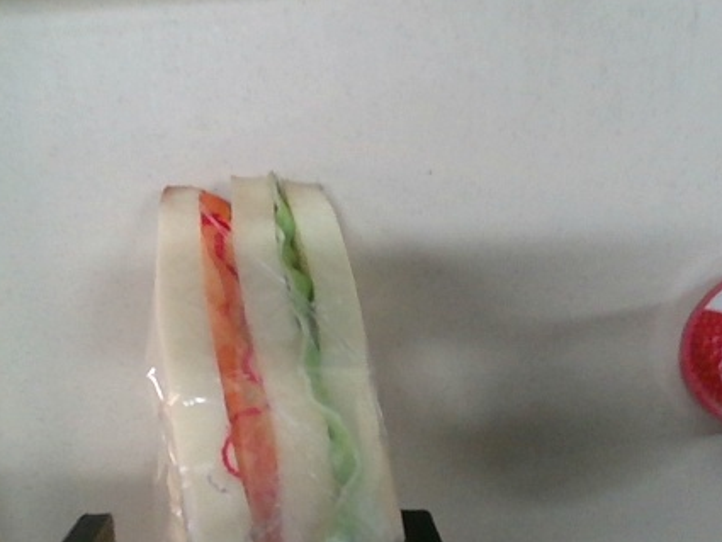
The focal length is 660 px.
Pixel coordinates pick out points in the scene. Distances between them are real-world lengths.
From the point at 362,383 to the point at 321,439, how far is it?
1.5 centimetres

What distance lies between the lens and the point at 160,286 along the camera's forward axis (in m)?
0.147

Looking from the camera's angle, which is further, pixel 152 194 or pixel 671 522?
pixel 671 522

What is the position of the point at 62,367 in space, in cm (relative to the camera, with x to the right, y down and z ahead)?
(-9.0, 2.9, 18.9)

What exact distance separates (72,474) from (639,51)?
0.207 metres

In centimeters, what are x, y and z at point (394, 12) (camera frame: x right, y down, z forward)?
(0.9, -7.0, 18.4)

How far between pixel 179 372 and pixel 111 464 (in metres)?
0.085

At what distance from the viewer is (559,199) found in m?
0.195

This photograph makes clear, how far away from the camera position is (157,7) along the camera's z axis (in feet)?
0.583

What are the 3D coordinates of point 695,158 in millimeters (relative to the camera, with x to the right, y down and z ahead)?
(94, -32, 197)

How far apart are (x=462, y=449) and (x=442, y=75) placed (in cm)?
11.0

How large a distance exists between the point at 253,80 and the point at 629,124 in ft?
0.348

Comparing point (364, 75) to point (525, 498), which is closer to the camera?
point (364, 75)

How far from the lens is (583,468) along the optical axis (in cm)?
20.9

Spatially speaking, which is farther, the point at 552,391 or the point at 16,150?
the point at 552,391

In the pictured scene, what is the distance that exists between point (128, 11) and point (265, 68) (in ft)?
0.133

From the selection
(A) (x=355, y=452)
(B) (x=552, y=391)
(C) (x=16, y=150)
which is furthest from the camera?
(B) (x=552, y=391)

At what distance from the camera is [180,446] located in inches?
4.91

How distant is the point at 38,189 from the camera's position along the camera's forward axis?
18.1 centimetres

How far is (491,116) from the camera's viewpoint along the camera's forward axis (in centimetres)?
19.0

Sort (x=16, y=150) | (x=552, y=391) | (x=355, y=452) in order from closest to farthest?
1. (x=355, y=452)
2. (x=16, y=150)
3. (x=552, y=391)

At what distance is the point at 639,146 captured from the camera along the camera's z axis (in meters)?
0.195

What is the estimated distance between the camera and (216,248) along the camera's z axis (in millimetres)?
153
